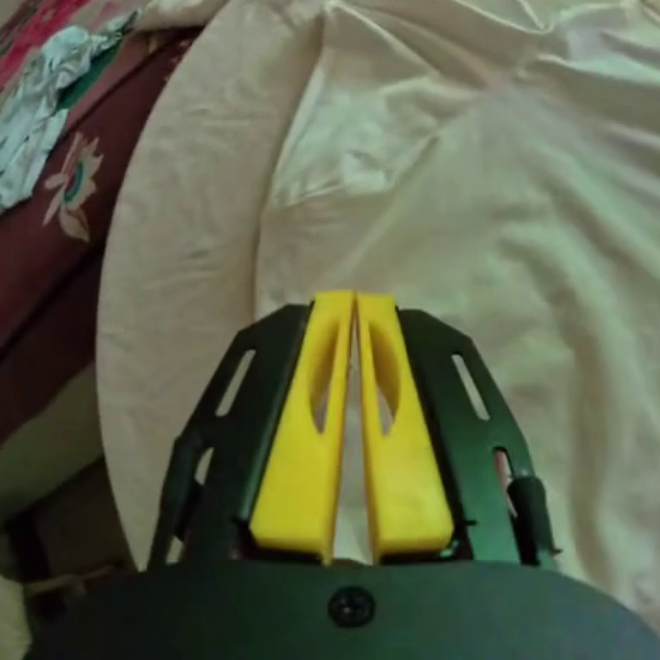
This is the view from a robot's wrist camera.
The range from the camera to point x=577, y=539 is 15.3cm.
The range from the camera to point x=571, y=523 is 15.6cm.
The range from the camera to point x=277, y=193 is 24.8cm.
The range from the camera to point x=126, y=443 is 25.3cm.
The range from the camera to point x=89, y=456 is 101.9cm.
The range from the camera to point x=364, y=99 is 24.2cm.
